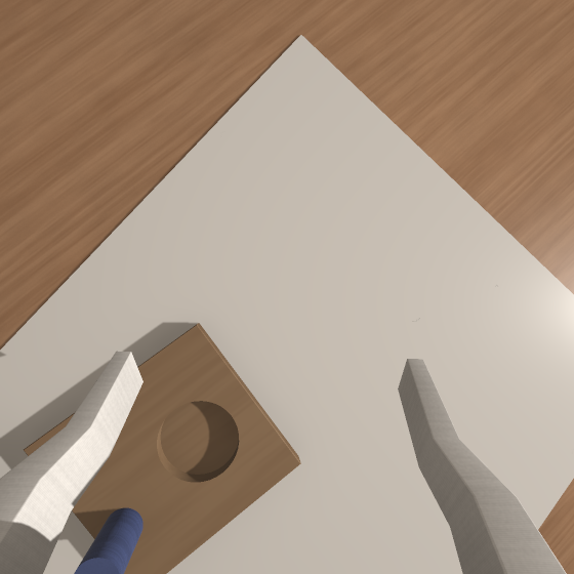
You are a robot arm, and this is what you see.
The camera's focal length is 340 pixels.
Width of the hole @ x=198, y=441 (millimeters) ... 46
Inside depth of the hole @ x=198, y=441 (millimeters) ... 9
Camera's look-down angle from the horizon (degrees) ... 82
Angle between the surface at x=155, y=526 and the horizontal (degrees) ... 0
